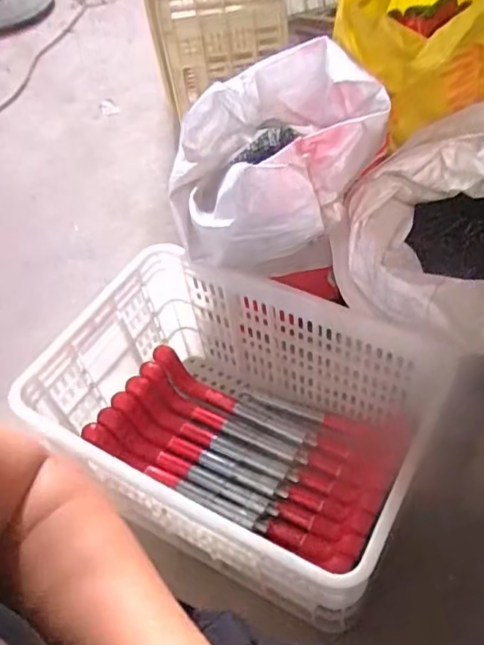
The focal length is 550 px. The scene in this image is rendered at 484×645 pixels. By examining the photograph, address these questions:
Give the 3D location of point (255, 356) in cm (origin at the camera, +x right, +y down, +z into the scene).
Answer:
(2.6, 6.5, 101.4)

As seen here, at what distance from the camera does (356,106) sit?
0.698 m

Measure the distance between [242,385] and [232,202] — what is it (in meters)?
0.430

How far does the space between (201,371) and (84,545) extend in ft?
2.672

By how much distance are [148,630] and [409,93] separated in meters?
0.769

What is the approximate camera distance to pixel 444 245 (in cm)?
97.6

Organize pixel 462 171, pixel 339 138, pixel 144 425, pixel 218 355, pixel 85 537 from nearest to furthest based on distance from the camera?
pixel 85 537, pixel 339 138, pixel 462 171, pixel 144 425, pixel 218 355

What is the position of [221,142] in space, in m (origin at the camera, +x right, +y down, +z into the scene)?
(-0.032, -0.291, 0.907)

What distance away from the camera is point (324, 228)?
0.706m

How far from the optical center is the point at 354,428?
0.946 meters

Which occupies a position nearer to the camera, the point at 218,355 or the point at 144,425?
the point at 144,425

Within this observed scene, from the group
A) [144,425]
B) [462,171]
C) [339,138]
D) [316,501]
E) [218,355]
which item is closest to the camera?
[339,138]

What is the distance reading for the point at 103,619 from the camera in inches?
10.17

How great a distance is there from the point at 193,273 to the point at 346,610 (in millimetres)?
560

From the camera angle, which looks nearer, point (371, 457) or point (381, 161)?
point (381, 161)

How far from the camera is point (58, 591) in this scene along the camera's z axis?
0.270 m

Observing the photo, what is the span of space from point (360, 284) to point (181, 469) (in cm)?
43.2

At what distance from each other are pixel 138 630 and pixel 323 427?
0.730 m

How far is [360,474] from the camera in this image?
87.5cm

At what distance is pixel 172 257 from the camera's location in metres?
0.930

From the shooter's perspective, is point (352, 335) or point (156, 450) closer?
point (352, 335)

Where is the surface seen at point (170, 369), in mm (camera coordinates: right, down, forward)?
(-131, 89, 1017)

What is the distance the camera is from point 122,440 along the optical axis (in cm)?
92.7
